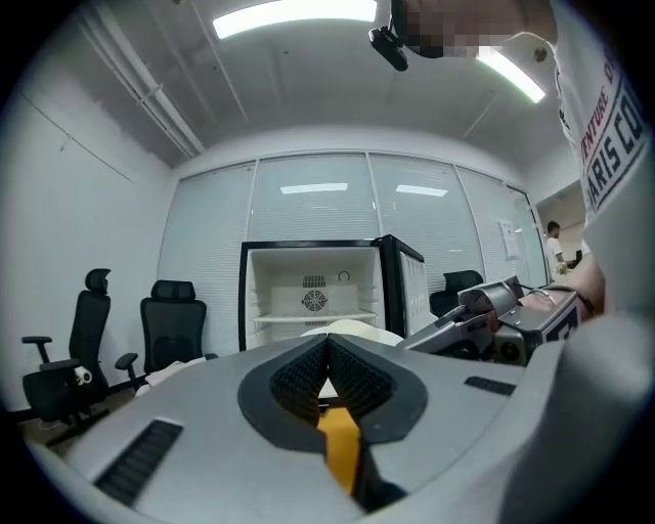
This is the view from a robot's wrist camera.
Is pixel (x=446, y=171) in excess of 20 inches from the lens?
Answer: Yes
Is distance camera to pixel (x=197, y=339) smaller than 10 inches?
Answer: No
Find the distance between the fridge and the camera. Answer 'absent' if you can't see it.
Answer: The camera is 22.6 inches from the fridge.
